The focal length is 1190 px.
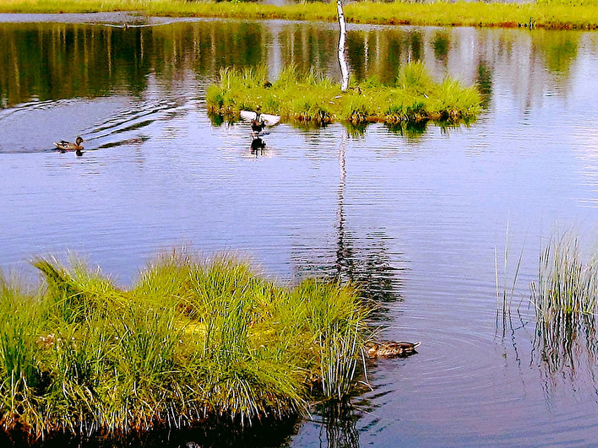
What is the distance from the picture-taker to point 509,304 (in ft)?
57.9

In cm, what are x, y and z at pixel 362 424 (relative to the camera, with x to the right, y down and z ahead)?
(70, 223, 1345)

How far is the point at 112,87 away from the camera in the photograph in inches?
1867

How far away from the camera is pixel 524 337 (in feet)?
53.3

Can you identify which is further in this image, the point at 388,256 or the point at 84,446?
the point at 388,256

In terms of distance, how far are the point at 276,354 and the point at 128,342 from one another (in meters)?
1.74

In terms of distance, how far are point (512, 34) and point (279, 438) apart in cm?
6851

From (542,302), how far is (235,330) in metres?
5.34

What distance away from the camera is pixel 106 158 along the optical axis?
30729 millimetres

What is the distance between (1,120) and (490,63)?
92.6 ft

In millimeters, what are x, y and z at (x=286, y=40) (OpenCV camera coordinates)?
(-744, -10936, 70279)

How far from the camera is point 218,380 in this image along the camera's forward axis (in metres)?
13.4

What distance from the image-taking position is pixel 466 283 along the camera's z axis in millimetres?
18832

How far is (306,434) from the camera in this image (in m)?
13.3

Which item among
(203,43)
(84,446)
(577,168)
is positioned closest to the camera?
(84,446)

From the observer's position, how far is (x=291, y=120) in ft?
125

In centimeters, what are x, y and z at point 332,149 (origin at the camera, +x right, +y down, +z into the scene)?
(90, -204, 3243)

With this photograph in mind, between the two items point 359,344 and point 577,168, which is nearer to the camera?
point 359,344

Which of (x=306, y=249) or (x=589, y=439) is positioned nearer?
(x=589, y=439)

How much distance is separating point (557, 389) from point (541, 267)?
4.65 meters

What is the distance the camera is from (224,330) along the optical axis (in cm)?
1386

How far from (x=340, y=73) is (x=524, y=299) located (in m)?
32.4

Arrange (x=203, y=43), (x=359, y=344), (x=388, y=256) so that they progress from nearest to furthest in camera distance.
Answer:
(x=359, y=344) → (x=388, y=256) → (x=203, y=43)
